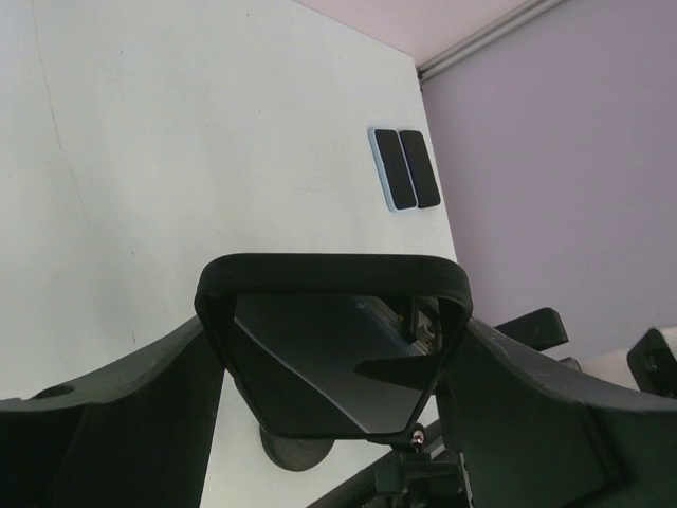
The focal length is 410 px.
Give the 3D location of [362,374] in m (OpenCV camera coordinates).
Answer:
(0.007, 0.041, 0.147)

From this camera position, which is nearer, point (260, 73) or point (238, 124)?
point (238, 124)

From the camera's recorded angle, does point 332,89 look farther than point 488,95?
No

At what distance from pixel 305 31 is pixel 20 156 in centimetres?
44.9

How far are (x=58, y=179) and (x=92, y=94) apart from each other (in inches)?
3.79

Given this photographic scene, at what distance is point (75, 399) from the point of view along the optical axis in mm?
71

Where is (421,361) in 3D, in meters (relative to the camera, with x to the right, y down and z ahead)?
(0.027, 0.035, 0.138)

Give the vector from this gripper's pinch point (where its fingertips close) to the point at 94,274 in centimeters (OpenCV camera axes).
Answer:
(-22.4, -0.2, 22.5)

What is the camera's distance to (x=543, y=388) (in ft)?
0.239

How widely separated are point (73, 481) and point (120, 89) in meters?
0.454

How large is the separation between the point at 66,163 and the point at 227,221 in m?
0.167

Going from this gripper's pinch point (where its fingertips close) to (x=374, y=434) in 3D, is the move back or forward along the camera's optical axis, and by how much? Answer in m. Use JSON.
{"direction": "forward", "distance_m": 0.047}

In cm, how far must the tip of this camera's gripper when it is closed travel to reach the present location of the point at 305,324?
2.9

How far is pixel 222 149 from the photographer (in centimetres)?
49.6

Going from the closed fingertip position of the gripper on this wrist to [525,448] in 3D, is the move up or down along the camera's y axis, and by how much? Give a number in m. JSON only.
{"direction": "down", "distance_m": 0.019}

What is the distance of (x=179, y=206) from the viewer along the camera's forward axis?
1.458 feet

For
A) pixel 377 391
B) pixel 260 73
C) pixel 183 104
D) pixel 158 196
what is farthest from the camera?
pixel 260 73

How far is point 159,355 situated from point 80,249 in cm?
33.4

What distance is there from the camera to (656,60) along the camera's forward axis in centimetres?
65.8

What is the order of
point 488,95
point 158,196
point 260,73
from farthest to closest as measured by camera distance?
1. point 488,95
2. point 260,73
3. point 158,196

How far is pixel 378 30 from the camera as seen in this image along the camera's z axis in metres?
0.751

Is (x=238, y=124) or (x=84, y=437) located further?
(x=238, y=124)

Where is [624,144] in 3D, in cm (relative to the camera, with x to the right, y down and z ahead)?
(48.1, -19.2, 69.6)

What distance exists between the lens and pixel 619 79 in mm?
693

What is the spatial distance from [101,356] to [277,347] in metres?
0.310

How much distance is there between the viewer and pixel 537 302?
81.7 cm

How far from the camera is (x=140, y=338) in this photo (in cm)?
39.2
